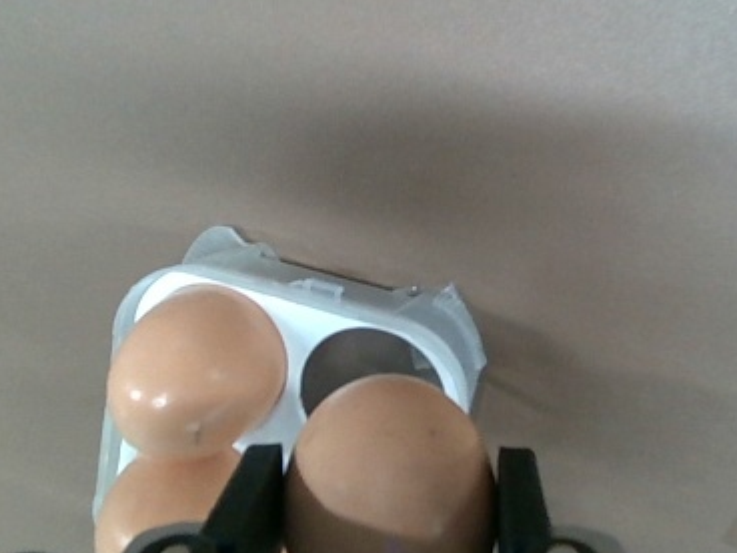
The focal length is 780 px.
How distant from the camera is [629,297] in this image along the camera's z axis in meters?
0.22

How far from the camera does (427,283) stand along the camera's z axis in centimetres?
23.4

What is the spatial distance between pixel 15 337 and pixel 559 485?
0.623 ft

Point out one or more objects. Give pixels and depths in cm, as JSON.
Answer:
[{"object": "egg", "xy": [393, 487], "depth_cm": 14.0}, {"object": "box", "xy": [455, 327], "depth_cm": 22.4}]

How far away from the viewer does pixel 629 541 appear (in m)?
0.24

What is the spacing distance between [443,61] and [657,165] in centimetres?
6.7

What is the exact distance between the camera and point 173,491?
216 millimetres

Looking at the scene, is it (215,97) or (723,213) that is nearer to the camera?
(723,213)

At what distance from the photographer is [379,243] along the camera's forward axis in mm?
235

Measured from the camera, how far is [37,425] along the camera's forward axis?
0.945 feet

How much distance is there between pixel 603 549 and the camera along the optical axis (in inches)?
9.25

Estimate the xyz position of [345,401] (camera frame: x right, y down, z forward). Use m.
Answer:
(-0.004, 0.025, 0.159)

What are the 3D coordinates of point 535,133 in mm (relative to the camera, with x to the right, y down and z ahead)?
(47, -40, 214)

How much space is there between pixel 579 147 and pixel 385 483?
0.12m

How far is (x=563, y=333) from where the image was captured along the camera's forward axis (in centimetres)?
22.6

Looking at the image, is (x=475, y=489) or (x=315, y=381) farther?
(x=315, y=381)

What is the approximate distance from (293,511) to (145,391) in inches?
2.69

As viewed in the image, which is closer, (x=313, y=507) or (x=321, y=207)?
(x=313, y=507)
